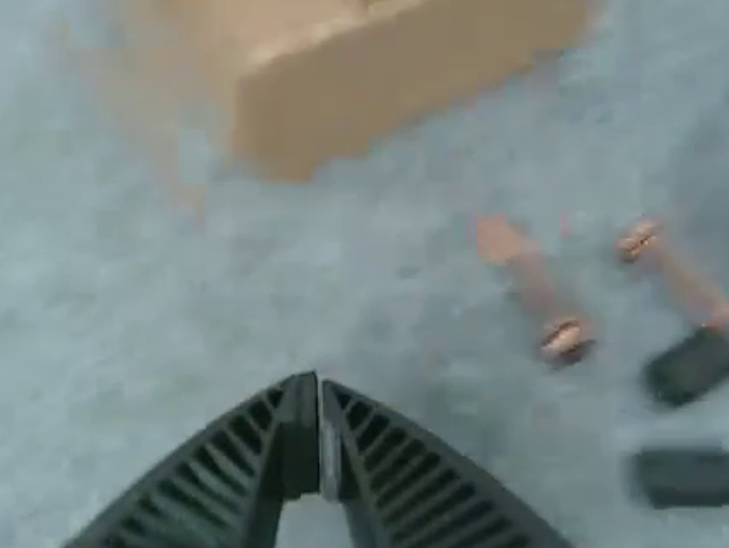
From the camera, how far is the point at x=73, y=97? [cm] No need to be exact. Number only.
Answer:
37
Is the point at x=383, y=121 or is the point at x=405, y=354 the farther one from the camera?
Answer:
point at x=383, y=121
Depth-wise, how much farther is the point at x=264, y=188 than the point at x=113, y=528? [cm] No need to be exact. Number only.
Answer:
24
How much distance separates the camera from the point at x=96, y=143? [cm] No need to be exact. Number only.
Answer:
35
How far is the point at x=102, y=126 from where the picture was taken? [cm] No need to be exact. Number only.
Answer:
36
